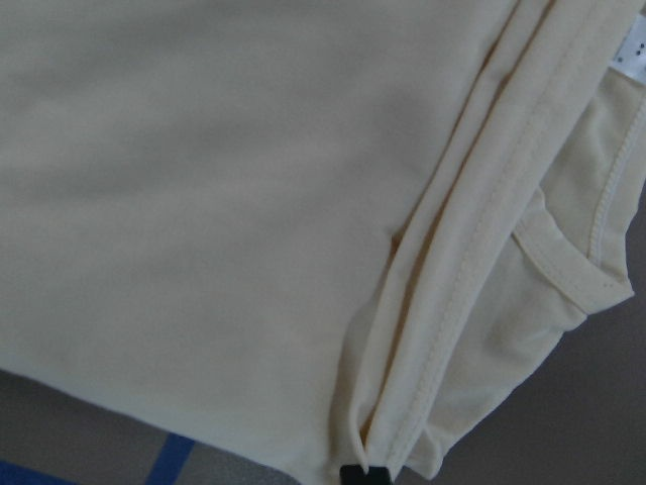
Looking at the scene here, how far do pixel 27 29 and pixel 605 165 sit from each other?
0.206 metres

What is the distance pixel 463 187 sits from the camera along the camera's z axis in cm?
16.5

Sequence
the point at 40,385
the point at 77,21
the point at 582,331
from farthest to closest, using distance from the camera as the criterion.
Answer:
the point at 582,331 > the point at 40,385 > the point at 77,21

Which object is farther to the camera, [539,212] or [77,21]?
[539,212]

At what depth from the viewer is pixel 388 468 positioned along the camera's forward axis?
0.521ft

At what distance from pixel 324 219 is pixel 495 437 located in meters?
0.121

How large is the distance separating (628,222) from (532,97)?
0.069 m

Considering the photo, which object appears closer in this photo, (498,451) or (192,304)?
(192,304)

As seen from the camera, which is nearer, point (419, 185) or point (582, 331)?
point (419, 185)

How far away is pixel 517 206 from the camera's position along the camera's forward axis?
0.169m

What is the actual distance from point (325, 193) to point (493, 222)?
6.1cm

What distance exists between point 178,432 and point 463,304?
108 millimetres

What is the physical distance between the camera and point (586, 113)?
176 millimetres

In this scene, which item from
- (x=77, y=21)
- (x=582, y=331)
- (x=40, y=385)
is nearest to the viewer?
(x=77, y=21)

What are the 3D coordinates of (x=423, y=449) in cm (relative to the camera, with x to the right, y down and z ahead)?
(3.8, 7.9, 17.8)

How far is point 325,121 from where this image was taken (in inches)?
6.34

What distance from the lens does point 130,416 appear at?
0.172 meters

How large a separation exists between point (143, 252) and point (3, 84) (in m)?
0.066

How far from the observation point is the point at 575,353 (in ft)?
0.650

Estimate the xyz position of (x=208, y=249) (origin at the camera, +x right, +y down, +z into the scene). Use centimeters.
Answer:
(-3.9, 0.3, 15.8)

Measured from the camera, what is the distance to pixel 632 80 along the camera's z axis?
17.7cm

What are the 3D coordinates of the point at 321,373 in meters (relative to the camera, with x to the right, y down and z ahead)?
(-0.001, 0.046, 0.163)

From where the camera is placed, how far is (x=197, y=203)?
0.156 m
